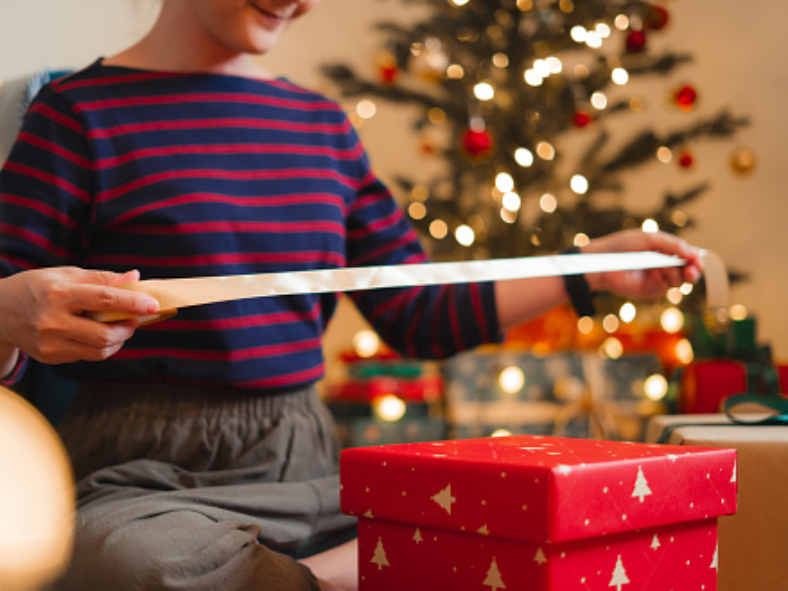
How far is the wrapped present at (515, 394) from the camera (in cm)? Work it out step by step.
Edges: (444, 395), (589, 394)
True size ~ 34.5 cm
Size in the image = sqrt((589 - 444)**2 + (395 - 394)**2) = 145 px
Focal length ~ 940 px
Distance = focal length * true size / size in the image = 940 * 34.5 / 145 = 223.7 cm
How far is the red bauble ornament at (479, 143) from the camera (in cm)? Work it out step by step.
Edges: (461, 143), (493, 143)
True size ~ 6.9 cm
Size in the image = 493 - 461 = 32 px
Distance = focal length * true size / size in the image = 940 * 6.9 / 32 = 202.7 cm
